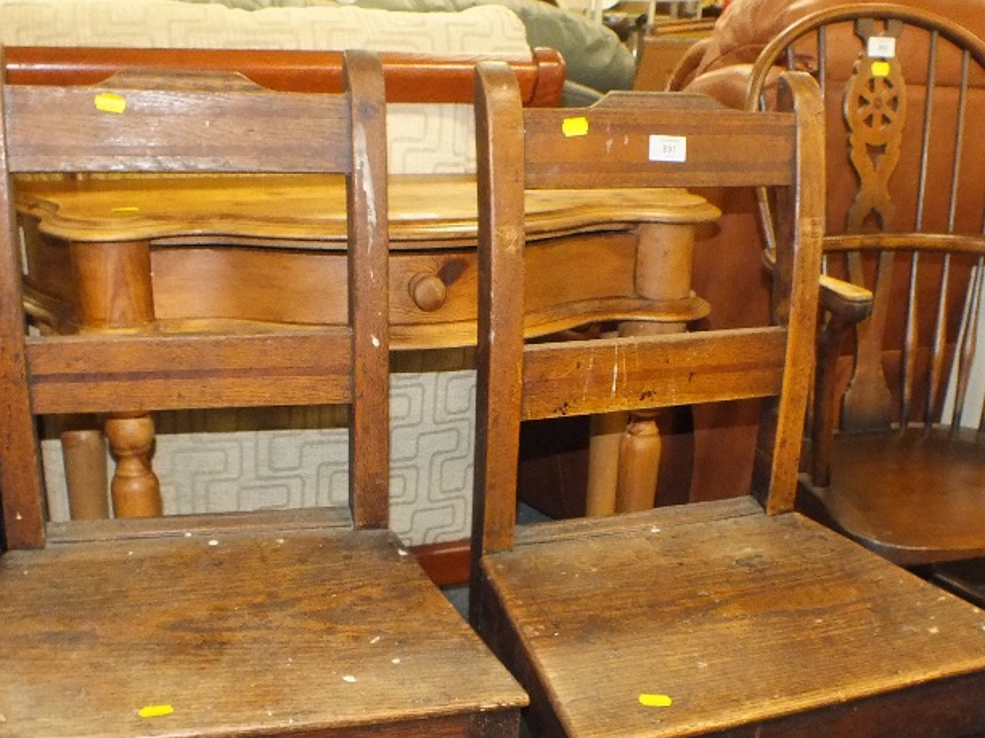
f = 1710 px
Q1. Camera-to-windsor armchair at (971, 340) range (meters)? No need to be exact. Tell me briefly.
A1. Depth: 2.1 metres.

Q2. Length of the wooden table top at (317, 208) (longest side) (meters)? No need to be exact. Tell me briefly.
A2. 0.7 metres.

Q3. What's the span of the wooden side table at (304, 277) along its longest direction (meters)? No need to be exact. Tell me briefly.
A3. Somewhere around 0.7 metres.

